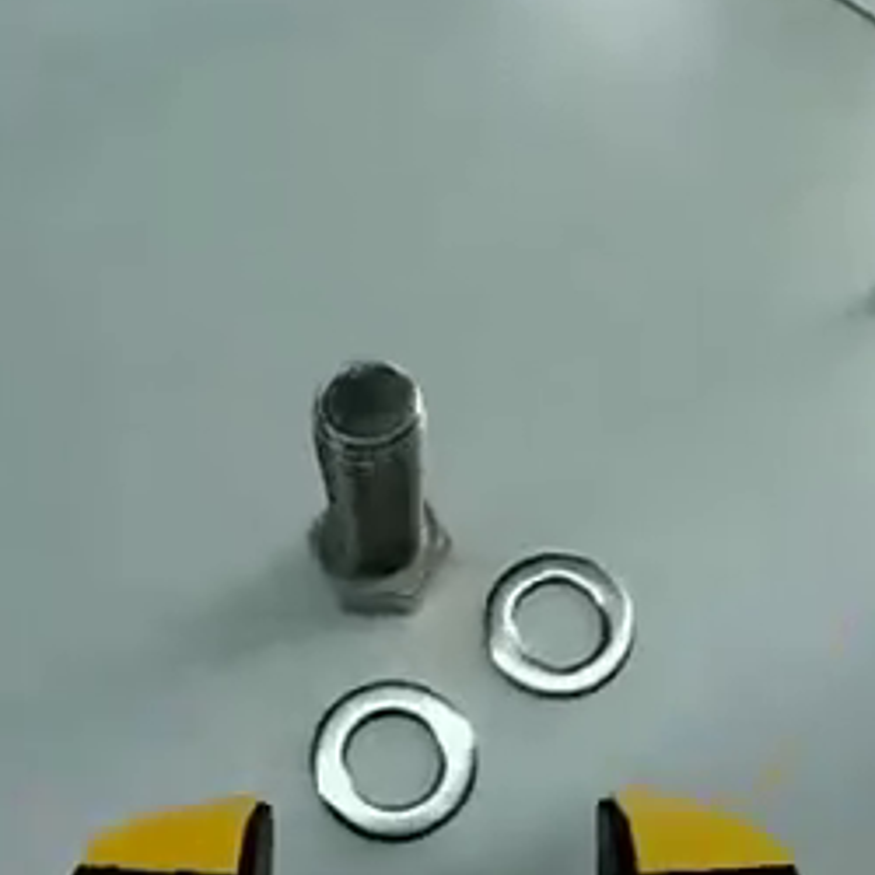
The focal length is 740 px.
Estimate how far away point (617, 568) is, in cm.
18.0
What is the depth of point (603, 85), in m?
0.287
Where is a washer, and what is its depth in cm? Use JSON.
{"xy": [400, 698], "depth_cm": 16.3}
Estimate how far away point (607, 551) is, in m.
0.182
